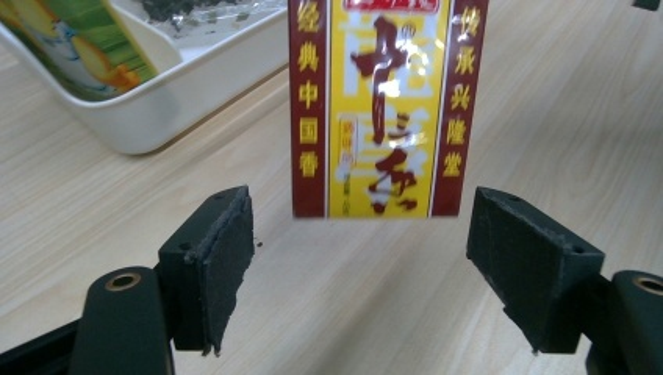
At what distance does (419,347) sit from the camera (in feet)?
0.50

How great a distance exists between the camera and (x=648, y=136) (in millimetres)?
232

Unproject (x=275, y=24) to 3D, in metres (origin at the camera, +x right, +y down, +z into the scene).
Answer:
(-0.038, -0.113, 0.234)

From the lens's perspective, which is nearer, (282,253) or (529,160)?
(282,253)

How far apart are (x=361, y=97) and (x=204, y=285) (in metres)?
0.07

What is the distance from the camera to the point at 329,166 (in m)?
0.11

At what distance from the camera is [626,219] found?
0.633ft

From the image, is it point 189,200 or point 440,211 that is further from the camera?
point 189,200

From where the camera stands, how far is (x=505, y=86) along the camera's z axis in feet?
0.86

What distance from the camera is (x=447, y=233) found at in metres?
0.19

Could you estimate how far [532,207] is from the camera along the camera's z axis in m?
0.09

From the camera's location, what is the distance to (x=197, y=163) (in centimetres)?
21.8

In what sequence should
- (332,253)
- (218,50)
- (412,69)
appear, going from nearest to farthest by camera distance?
(412,69), (332,253), (218,50)

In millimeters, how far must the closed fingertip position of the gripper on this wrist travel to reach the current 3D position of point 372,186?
9

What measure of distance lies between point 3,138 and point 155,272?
257mm

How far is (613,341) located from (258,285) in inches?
5.57

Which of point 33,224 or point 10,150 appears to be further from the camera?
point 10,150

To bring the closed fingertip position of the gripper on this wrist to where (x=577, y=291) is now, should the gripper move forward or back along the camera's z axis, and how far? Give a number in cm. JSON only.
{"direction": "back", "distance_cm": 4.4}

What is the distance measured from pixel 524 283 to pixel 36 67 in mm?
213

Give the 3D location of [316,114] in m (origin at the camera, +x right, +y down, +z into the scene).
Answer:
(-0.005, -0.023, 0.109)

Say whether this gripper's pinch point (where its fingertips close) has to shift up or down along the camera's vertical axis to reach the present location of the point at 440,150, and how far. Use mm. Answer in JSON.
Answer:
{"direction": "up", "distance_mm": 20}

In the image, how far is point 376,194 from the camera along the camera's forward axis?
0.12 m

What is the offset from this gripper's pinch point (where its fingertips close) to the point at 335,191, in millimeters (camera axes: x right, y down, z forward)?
(-8, -6, 1)

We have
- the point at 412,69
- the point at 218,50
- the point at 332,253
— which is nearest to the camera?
the point at 412,69

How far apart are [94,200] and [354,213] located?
0.17 metres

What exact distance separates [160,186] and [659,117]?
345 millimetres

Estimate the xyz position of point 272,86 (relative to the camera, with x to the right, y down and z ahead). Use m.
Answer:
(-0.045, -0.078, 0.263)
